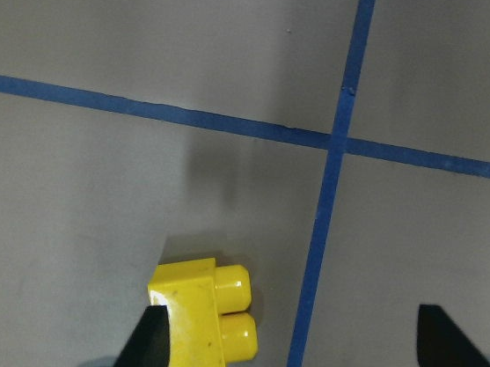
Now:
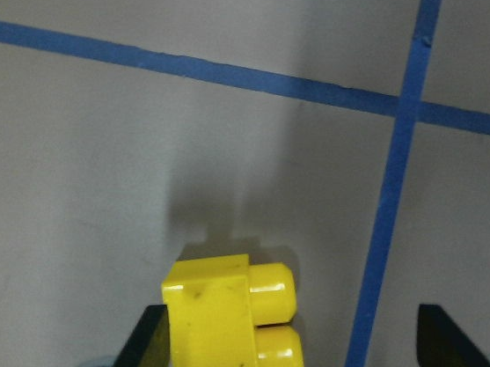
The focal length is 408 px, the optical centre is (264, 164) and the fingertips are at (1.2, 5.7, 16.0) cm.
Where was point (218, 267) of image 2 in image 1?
[191, 270]
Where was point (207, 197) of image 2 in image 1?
[181, 214]
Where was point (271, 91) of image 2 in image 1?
[231, 130]
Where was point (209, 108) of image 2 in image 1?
[183, 145]
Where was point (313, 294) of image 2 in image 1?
[264, 287]
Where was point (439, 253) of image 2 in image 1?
[363, 254]
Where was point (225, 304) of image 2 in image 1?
[196, 298]
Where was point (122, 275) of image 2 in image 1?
[115, 277]
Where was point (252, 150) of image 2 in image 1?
[217, 177]
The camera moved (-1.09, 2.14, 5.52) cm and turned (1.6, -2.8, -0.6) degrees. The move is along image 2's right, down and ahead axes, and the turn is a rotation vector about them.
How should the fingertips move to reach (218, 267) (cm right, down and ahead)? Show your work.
In image 1: (191, 270)
Lens distortion: small, but the shift is too small to rely on once the turn is undone
Depth by eye: about 18.5 cm
Right of the camera = (x - centre x) * depth / focal length = (218 - 264) * 18.5 / 408 = -2.1 cm
Down from the camera = (y - centre y) * depth / focal length = (267 - 164) * 18.5 / 408 = 4.7 cm
From the fingertips = (right, down, depth) - fingertips = (-2.1, 4.7, 18.5) - (1.2, 5.7, 16.0) = (-3.3, -1.0, 2.5) cm
Between the fingers? no
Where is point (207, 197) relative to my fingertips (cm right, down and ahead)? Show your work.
In image 1: (181, 214)
Lens distortion: small
Without the rotation = (181, 214) rotated by (-1.6, 2.8, 0.6) degrees = (201, 224)
Shift in y = 224 - 197 = 27 px
Pixels from centre = 224 - 164 = 60 px
Depth = (focal length * move down - pixels from centre * move ahead) / shift = (408 * 2.14 - 60 * 5.52) / 27 = (873.12 - 331.2) / 27 = 541.92 / 27 = 20.1 cm
Right of the camera = (x - centre x) * depth / focal length = (207 - 264) * 20.1 / 408 = -2.8 cm
Down from the camera = (y - centre y) * depth / focal length = (197 - 164) * 20.1 / 408 = 1.6 cm
From the fingertips = (right, down, depth) - fingertips = (-2.8, 1.6, 20.1) - (1.2, 5.7, 16.0) = (-4.0, -4.1, 4.1) cm
Between the fingers? no
